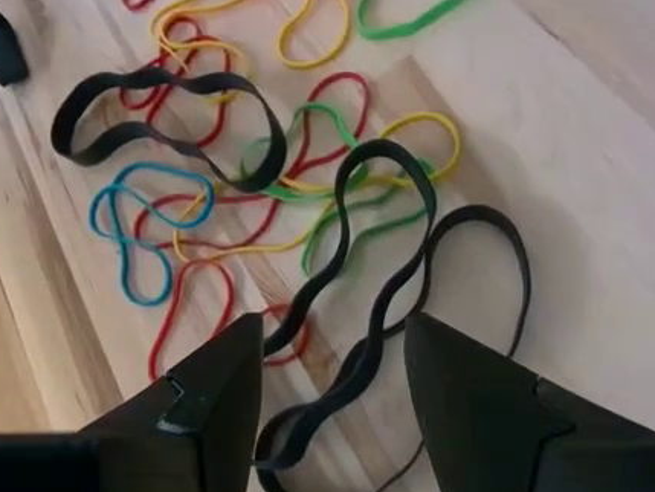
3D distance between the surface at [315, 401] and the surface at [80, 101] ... 21.8cm
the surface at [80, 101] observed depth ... 27.9cm
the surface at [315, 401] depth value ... 19.2cm
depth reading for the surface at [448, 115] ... 21.8cm
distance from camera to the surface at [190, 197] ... 24.5cm
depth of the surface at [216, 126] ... 25.1cm
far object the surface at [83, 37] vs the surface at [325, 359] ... the surface at [83, 37]
